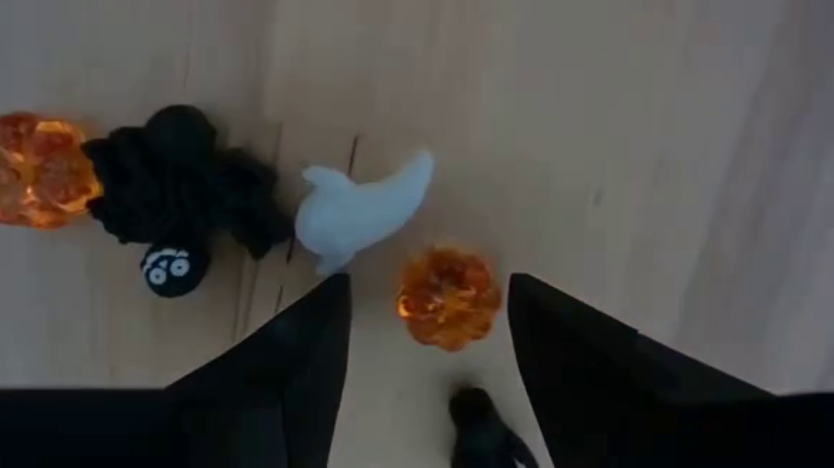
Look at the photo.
<question>From the camera's perspective, if the gripper moves sideways to knock the black spider aside, is the gripper side closest to the black spider its left or right?</question>
<answer>Left.</answer>
<question>If the black spider slides left in the image, does the sideways gap between it and the white ghost get smaller?</question>
<answer>No.</answer>
